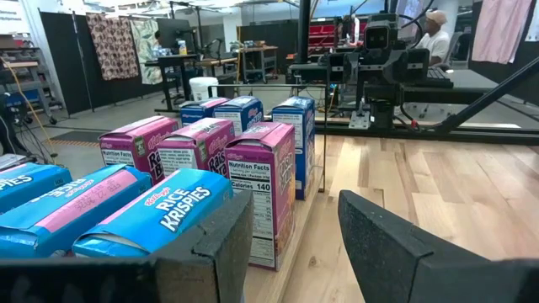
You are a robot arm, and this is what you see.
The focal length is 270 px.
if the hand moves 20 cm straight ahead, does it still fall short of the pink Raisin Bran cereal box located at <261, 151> No.
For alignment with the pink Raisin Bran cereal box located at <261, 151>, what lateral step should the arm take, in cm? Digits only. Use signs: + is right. -1.9
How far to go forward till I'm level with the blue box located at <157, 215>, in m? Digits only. 0.009
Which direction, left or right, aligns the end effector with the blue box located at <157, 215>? left
